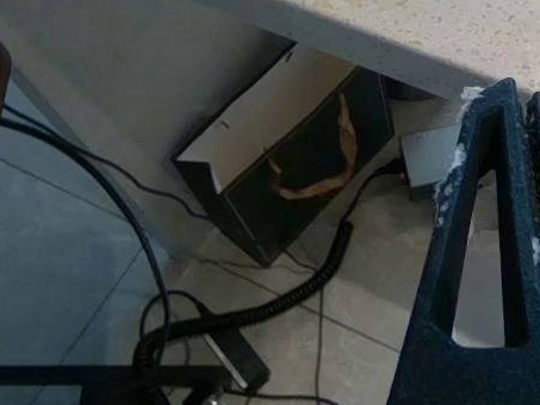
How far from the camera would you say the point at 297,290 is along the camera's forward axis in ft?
4.126

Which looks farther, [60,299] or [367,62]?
[60,299]

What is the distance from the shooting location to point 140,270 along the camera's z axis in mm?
1340

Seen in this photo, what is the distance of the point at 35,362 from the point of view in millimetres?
1307

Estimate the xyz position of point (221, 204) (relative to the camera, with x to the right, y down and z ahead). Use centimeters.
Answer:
(-5.9, 0.1, 111.6)

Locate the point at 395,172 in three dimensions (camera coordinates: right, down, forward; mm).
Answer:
(219, -52, 1328)

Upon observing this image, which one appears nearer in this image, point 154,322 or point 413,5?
point 413,5

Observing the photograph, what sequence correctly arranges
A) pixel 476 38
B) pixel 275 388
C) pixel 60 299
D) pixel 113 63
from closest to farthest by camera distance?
pixel 476 38 → pixel 113 63 → pixel 275 388 → pixel 60 299

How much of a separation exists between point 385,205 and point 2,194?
0.655m

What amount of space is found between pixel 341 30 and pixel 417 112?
36.34 inches

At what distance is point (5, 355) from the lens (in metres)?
1.324

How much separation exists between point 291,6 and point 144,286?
0.938 metres

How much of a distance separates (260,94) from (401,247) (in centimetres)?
37.1

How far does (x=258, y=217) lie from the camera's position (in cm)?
117.4

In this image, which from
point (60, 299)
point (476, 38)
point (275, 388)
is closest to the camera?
point (476, 38)

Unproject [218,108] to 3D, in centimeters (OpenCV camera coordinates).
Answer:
(-6.2, -12.7, 107.9)

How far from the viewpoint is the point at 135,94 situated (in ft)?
3.237

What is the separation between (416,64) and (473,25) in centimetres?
3.9

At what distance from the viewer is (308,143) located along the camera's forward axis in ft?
3.763

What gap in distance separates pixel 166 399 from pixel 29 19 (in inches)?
22.47

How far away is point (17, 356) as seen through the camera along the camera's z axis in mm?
1317

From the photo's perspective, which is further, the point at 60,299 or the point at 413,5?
the point at 60,299

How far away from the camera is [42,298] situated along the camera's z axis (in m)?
1.355
